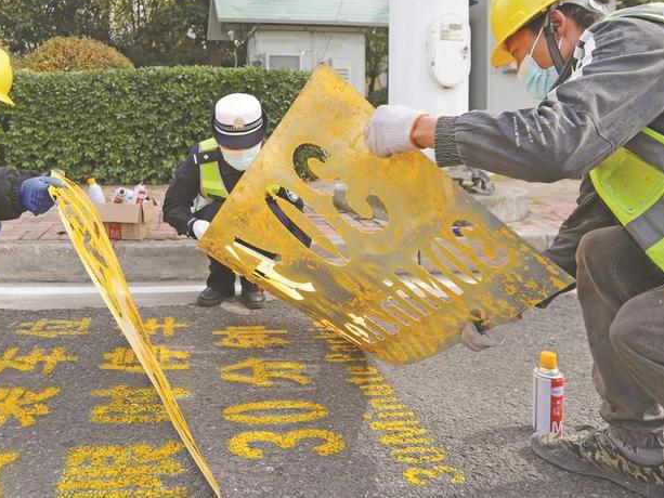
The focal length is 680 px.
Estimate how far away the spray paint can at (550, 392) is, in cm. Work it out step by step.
Opposite edges: (550, 350), (548, 432)
Actual span ≈ 28.0 cm
Apparent span = √((550 - 548)² + (432 - 350)²) = 82 px
Distance from the camera = focal length · actual span / apparent span = 680 · 28.0 / 82 = 232.2 cm
